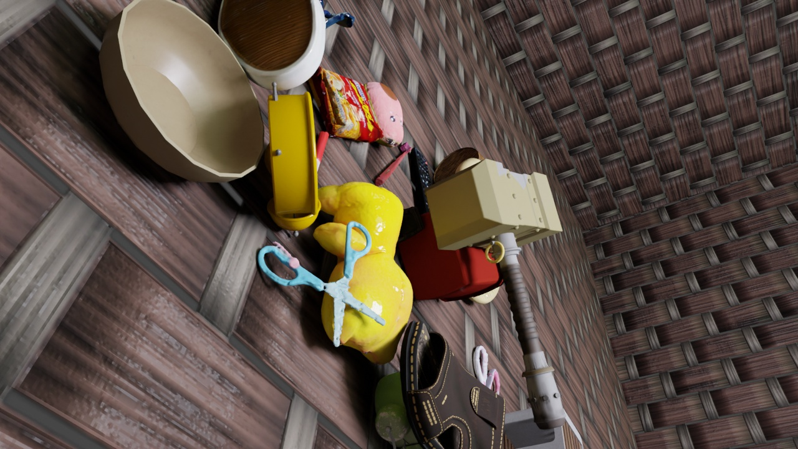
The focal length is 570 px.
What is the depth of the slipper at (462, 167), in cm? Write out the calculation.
Edge pixels: (470, 158), (485, 304)
True size parallel to the image plane: about 26.2 cm
Apparent size = sqrt((485 - 470)^2 + (304 - 158)^2) = 147 px
Distance = focal length * true size / apparent size = 570 * 26.2 / 147 = 101.6 cm
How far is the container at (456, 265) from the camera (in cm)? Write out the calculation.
Edge pixels: (402, 265), (497, 265)
True size parallel to the image plane: about 14.7 cm
Apparent size = 497 - 402 = 95 px
Distance = focal length * true size / apparent size = 570 * 14.7 / 95 = 88.2 cm
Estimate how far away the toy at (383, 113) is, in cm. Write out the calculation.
Edge pixels: (379, 82), (394, 146)
True size parallel to the image plane: about 10.2 cm
Apparent size = sqrt((394 - 379)^2 + (146 - 82)^2) = 66 px
Distance = focal length * true size / apparent size = 570 * 10.2 / 66 = 88.1 cm
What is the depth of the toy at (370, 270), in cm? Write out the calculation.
Edge pixels: (356, 182), (372, 362)
True size parallel to the image plane: about 19.8 cm
Apparent size = sqrt((372 - 356)^2 + (362 - 182)^2) = 181 px
Distance = focal length * true size / apparent size = 570 * 19.8 / 181 = 62.4 cm
